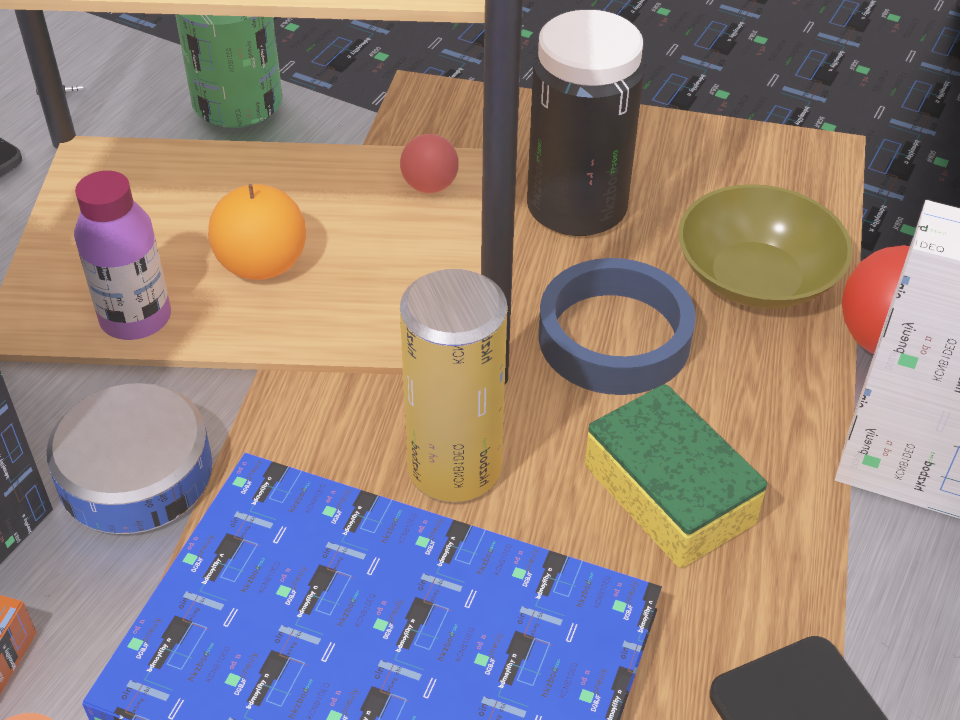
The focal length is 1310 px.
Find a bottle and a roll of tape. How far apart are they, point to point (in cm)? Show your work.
Bottle: pixel (120, 258), depth: about 75.5 cm
Roll of tape: pixel (610, 367), depth: about 76.7 cm
Offset across the image: about 28.9 cm
Depth offset = 76.7 - 75.5 = 1.2 cm
Total distance = sqrt(offset across the image^2 + depth offset^2) = sqrt(28.9^2 + 1.2^2) = 28.9 cm
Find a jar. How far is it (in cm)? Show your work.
Position in the image: (584, 121)
Edge pixels: (579, 235), (592, 10)
Span in the image = sqrt((592 - 579)^2 + (235 - 10)^2) = 225 px
Physical span: about 14.4 cm
Depth = focal length * physical span / span in the image = 1310 * 14.4 / 225 = 83.8 cm
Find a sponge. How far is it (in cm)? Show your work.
Position in the image: (674, 474)
Edge pixels: (616, 409), (733, 536)
Span in the image = sqrt((733 - 616)^2 + (536 - 409)^2) = 173 px
Physical span: about 9.3 cm
Depth = focal length * physical span / span in the image = 1310 * 9.3 / 173 = 70.4 cm
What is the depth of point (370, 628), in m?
0.65
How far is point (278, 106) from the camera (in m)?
0.96
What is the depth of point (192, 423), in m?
0.72
